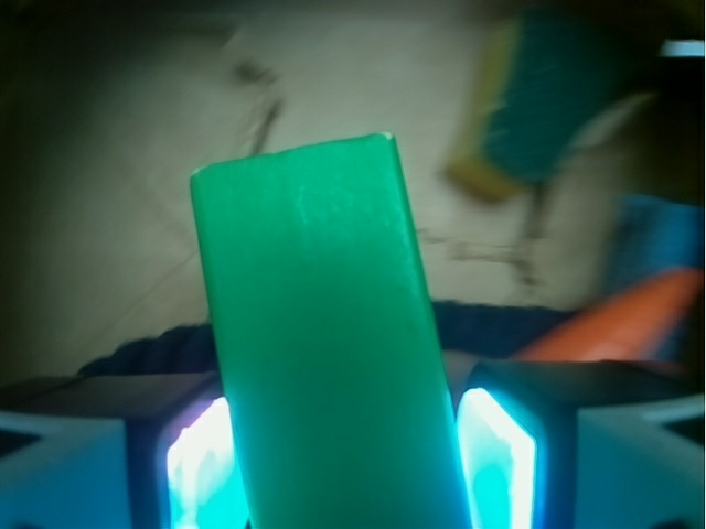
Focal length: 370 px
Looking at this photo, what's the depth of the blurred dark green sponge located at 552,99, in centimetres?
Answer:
About 10.7 cm
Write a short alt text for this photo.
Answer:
A robot gripper holds a plain green block above a blurry, cluttered surface.
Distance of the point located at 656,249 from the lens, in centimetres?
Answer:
About 10.6 cm
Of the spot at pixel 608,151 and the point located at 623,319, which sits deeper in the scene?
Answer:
The spot at pixel 608,151
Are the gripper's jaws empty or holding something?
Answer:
They are holding something.
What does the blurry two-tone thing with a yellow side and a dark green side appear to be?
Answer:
It looks like a kitchen sponge with a scouring side.
